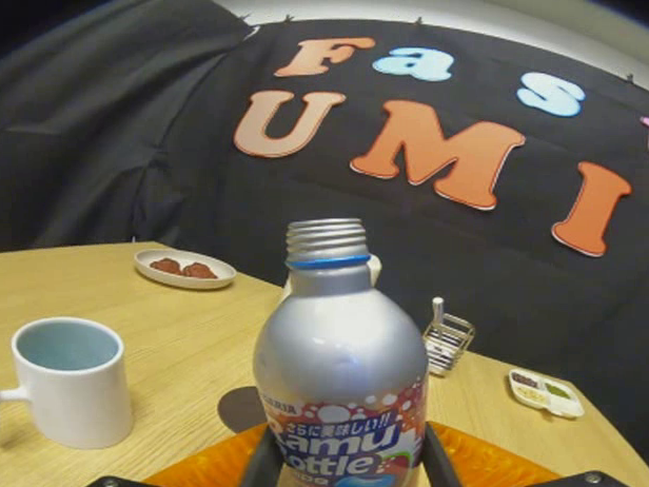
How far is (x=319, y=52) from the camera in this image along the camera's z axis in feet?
2.82

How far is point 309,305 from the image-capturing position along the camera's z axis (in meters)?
0.11

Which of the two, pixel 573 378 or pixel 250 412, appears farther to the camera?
pixel 573 378

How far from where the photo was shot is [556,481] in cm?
5.9

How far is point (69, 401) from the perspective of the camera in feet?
0.52

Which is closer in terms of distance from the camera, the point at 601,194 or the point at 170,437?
the point at 170,437

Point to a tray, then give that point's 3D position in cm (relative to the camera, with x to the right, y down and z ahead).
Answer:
[546, 392], at (45.5, 32.4, 53.1)

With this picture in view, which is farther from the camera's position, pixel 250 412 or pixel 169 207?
pixel 169 207

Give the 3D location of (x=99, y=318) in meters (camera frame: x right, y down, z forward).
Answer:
(-0.302, 0.097, 0.380)

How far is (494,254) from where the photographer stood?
2.505 feet

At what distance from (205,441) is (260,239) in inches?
28.28

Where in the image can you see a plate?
(183, 269)

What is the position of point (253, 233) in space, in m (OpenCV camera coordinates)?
(-0.193, -0.036, 0.933)

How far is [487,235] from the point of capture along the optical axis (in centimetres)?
76.7

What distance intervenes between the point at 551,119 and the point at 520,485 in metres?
0.94

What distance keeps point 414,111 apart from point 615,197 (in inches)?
22.76

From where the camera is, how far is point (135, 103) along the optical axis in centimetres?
82.2

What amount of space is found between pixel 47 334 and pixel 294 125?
32.48 inches

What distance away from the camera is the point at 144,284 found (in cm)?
56.1
